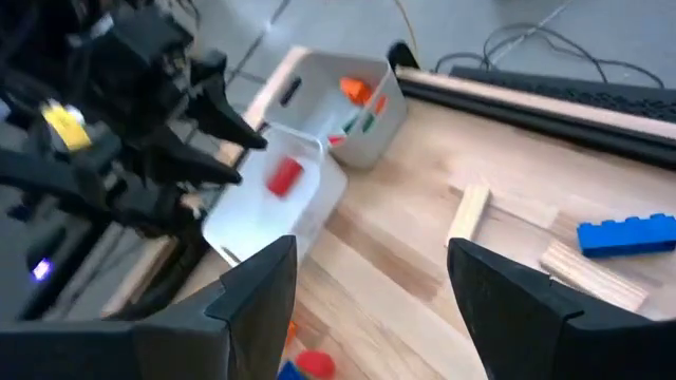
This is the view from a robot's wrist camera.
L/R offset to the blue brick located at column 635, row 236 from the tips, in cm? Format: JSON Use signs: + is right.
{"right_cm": 22.1}
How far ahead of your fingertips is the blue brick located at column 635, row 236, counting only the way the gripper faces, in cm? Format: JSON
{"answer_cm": 14.5}
